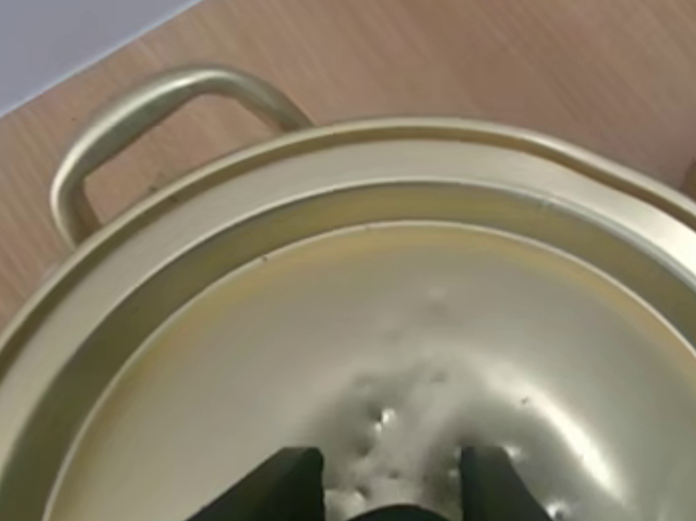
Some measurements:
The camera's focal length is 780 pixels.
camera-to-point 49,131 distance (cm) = 27.5
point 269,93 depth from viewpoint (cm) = 16.0
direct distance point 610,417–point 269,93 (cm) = 9.1
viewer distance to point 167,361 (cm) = 15.0
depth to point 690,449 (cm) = 12.9
